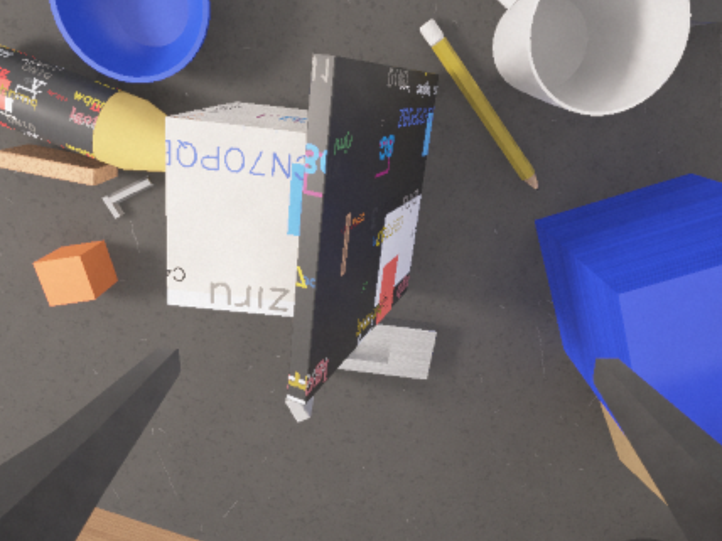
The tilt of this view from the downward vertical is 22°.
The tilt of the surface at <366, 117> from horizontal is 67°.
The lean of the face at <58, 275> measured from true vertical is 90°.
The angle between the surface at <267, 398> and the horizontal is 0°.
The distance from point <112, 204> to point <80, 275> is 5 cm.
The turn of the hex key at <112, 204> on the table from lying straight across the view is 26°.
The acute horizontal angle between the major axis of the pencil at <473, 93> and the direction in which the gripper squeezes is 52°.
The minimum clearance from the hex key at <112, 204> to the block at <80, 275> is 2 cm.
